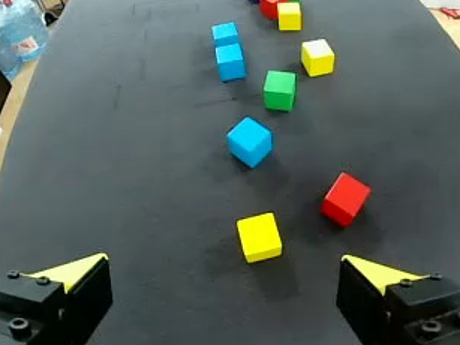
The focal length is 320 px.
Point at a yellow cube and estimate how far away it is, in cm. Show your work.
Pixel: (256, 236)
Edge pixels: (239, 243), (277, 233)
Apparent size = √((277 - 239)² + (243 - 233)²) = 39 px
Real size ≈ 3.1 cm
Distance from the camera = focal length · real size / apparent size = 320 · 3.1 / 39 = 25.4 cm
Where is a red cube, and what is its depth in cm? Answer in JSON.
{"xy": [343, 200], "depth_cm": 24.6}
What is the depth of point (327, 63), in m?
0.349
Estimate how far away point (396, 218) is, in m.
0.255
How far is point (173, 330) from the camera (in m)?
0.234
